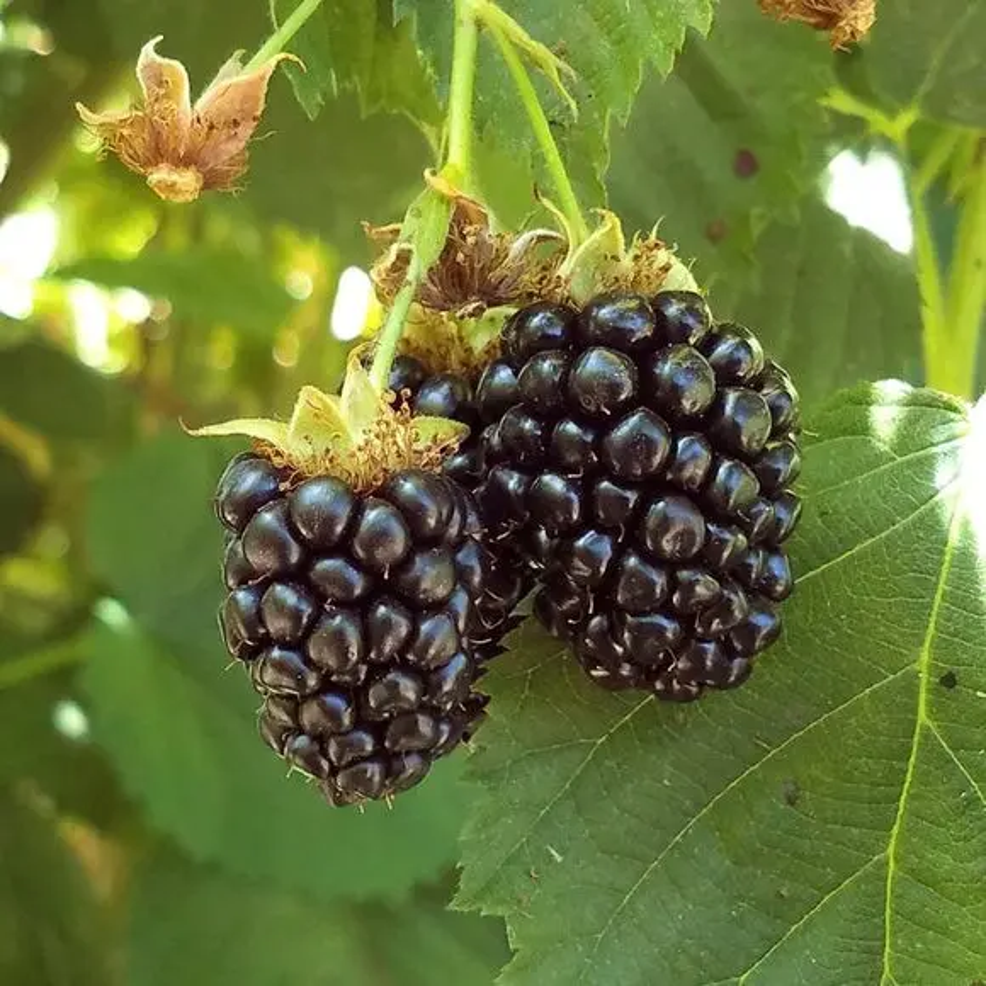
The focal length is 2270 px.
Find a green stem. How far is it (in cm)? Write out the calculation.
Pixel: (543, 138)
Endpoints: (490, 21), (583, 242)
Apparent size = √((583 - 490)² + (242 - 21)²) = 240 px
Physical size ≈ 1.8 cm
Depth = focal length × physical size / apparent size = 2270 × 1.8 / 240 = 17.0 cm
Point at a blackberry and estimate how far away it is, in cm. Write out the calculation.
Pixel: (646, 485)
Endpoints: (595, 298), (697, 696)
Apparent size = √((697 - 595)² + (696 - 298)²) = 411 px
Physical size ≈ 2.8 cm
Depth = focal length × physical size / apparent size = 2270 × 2.8 / 411 = 15.5 cm
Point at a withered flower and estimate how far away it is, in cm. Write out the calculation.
Pixel: (186, 126)
Endpoints: (106, 148), (291, 56)
Apparent size = √((291 - 106)² + (148 - 56)²) = 207 px
Physical size ≈ 1.5 cm
Depth = focal length × physical size / apparent size = 2270 × 1.5 / 207 = 16.4 cm
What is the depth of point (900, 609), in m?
0.185
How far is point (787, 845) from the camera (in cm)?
18.1
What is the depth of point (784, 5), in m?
0.182
